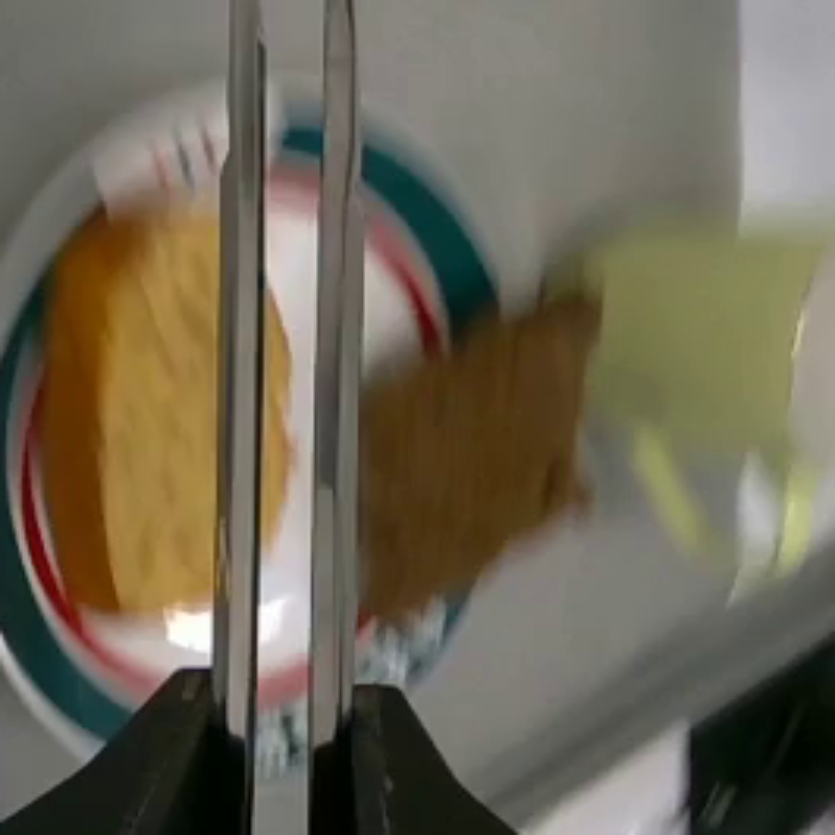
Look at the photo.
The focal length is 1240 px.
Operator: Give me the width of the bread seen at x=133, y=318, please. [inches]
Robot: 1.7 inches
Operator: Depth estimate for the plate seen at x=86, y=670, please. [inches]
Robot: 13.5 inches
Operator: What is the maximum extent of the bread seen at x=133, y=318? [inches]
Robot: 4.0 inches
